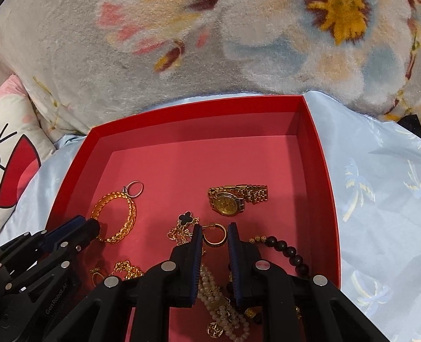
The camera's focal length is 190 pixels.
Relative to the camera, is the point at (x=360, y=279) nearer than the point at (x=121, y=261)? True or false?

true

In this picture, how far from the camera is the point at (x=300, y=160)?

about 0.156 metres

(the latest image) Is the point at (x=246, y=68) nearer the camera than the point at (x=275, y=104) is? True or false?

false

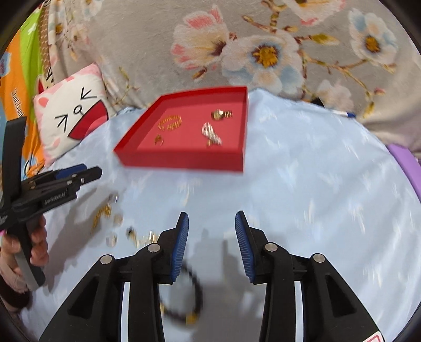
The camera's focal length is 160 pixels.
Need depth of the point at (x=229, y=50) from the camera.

about 0.329 metres

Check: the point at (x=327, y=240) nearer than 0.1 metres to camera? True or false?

false

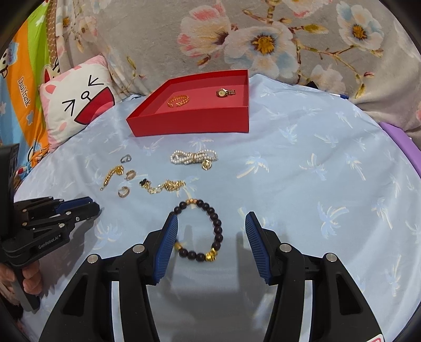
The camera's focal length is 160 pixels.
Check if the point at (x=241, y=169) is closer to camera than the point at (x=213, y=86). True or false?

true

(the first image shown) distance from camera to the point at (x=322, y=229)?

about 0.097 metres

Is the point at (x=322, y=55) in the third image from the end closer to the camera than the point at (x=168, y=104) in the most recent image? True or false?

true

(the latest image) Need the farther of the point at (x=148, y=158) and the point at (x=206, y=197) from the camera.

the point at (x=148, y=158)

